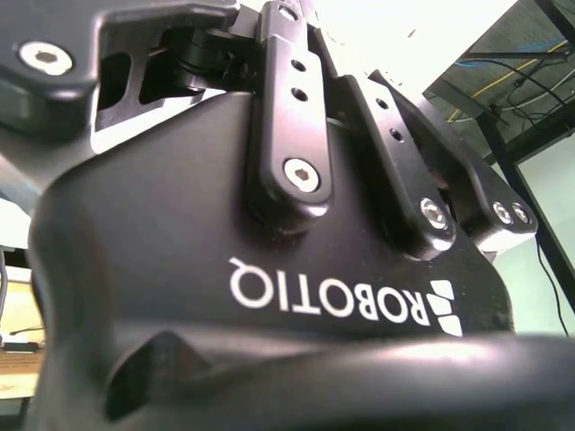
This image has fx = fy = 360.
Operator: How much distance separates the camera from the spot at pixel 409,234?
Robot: 8.5 centimeters
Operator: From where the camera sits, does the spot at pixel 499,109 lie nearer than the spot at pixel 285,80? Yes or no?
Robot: no
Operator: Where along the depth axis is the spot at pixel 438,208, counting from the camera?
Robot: 9.2 centimeters
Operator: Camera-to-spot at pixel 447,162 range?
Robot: 12.2 centimeters
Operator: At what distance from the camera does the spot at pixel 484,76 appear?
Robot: 114.0 centimeters
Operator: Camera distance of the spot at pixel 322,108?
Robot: 9.7 centimeters
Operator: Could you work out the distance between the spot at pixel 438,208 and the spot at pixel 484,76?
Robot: 128.9 centimeters
